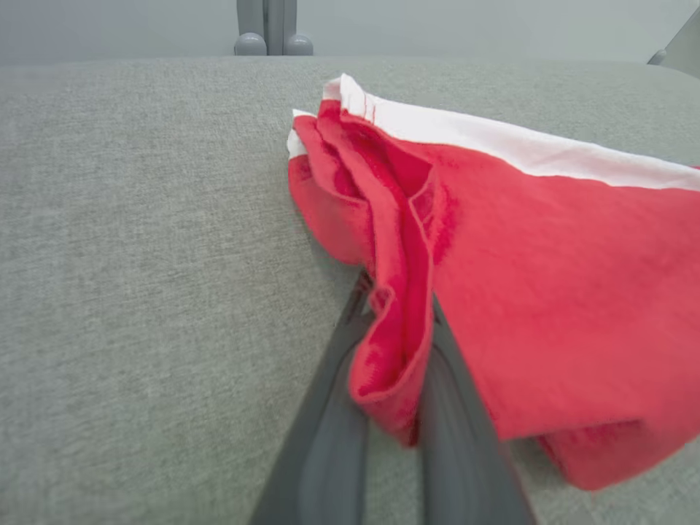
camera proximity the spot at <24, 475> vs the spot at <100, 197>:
the spot at <24, 475>
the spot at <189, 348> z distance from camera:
120 mm
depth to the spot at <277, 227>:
151 mm
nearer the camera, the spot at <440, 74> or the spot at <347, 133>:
the spot at <347, 133>
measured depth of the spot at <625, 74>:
340 mm
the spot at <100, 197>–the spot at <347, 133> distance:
102 mm
